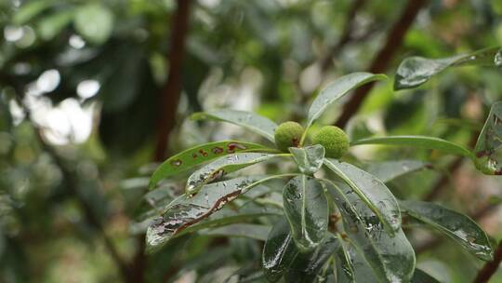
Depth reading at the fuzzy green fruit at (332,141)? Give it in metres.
0.477 meters.
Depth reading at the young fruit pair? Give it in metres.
0.479 meters.
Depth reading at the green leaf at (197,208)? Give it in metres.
0.454 meters.
